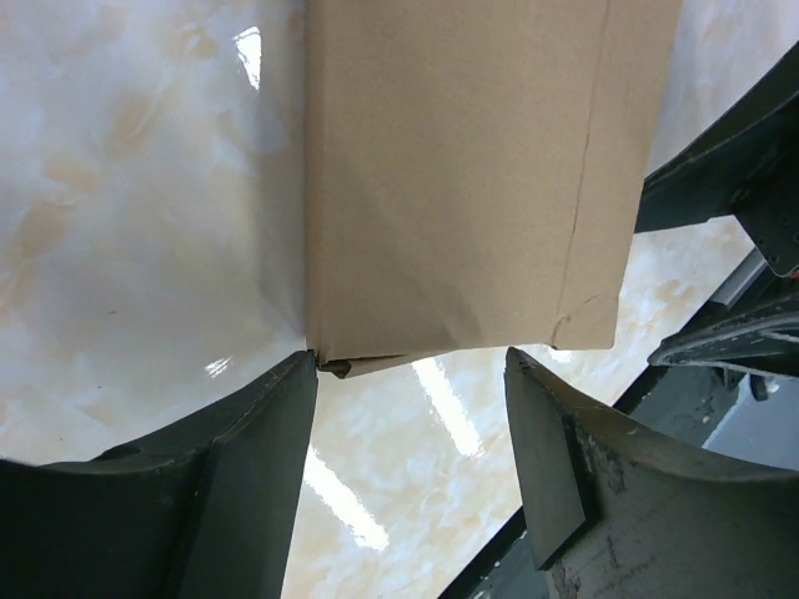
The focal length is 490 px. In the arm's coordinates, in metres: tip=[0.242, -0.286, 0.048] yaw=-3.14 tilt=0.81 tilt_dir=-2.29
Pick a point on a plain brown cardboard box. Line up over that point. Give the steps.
Plain brown cardboard box: at (481, 130)
Spot straight below the gripper: (400, 357)
Gap right in the picture ≈ 0.023 m
Gap up in the picture ≈ 0.068 m
Picture right, in the arm's axes = (cos(yaw), sin(yaw)) = (cos(-3.14), sin(-3.14)) = (-1.000, -0.002)
Picture up, in the arm's axes = (-sin(yaw), cos(yaw)) = (0.002, -1.000)
Move = gap right × picture right + gap up × picture up = 0.023 × (-1.000, -0.002) + 0.068 × (0.002, -1.000) = (-0.023, -0.068) m
New position = tip + move = (0.242, -0.286) + (-0.023, -0.068) = (0.219, -0.354) m
Distance to move = √((-0.023)² + (-0.068)²) = 0.072 m
Lined up before moving (within 0.02 m)? 0.072 ≥ 0.02, so no
